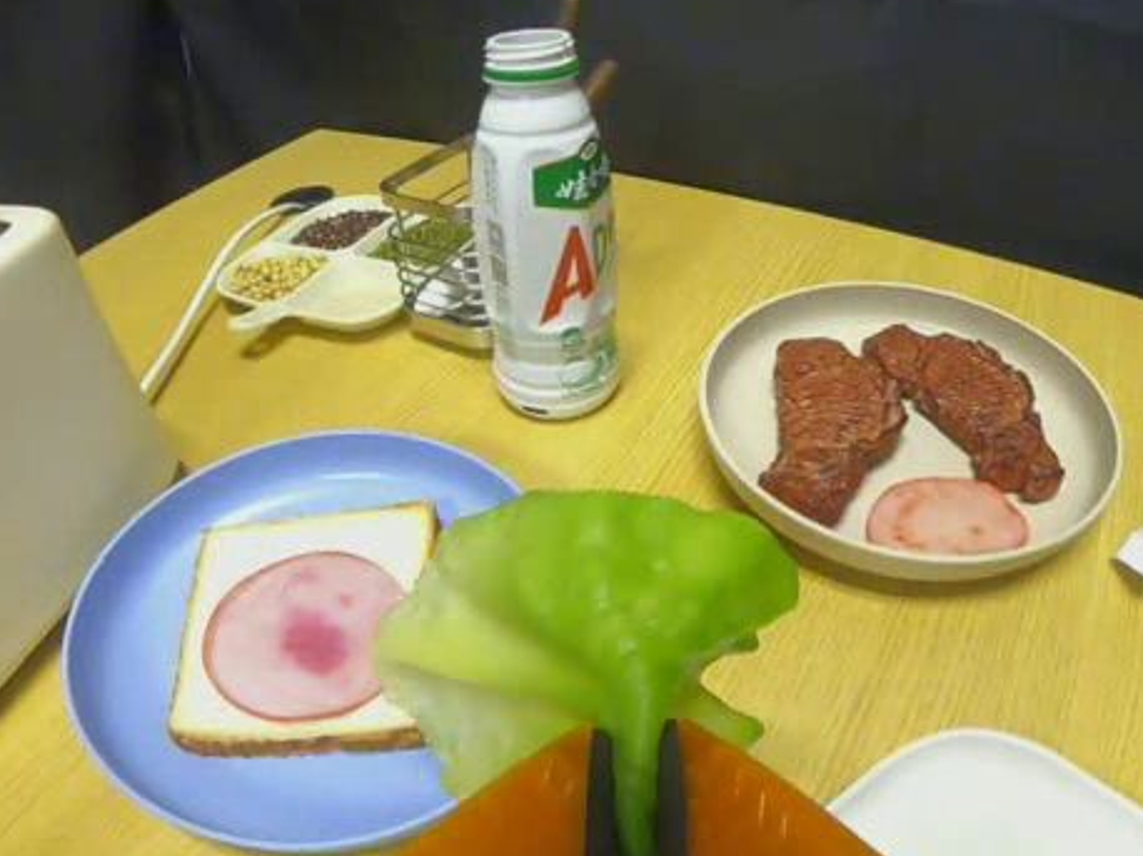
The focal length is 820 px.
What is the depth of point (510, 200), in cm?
32.8
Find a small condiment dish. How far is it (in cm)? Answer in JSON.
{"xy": [308, 275], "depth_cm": 51.6}
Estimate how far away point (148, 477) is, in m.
0.344
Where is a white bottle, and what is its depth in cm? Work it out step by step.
Pixel: (545, 230)
Edges: (473, 226), (610, 220)
Size in pixels = √((610 - 473)² + (226 - 220)²) = 137 px
True size ≈ 6.0 cm
Depth = focal length × true size / size in pixels = 820 × 6.0 / 137 = 35.9 cm
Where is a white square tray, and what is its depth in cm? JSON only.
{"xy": [1016, 844], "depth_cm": 21.0}
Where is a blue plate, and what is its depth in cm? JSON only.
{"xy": [138, 652], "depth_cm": 27.9}
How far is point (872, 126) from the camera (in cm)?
57.8
